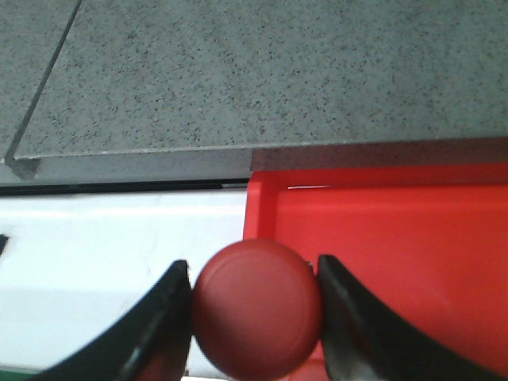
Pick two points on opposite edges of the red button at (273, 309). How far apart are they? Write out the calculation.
True size ≈ 2.8 cm
Edges: (193, 309), (321, 309)
Size in the image = 321 - 193 = 128 px
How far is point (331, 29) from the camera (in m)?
0.357
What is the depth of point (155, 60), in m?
0.390
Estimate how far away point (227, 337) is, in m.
0.095
